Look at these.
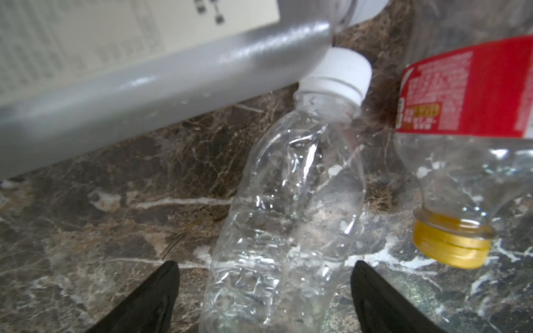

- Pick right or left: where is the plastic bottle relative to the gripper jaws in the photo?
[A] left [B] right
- [B]
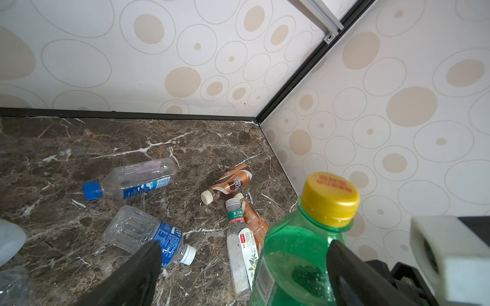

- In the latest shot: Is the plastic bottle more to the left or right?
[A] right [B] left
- [B]
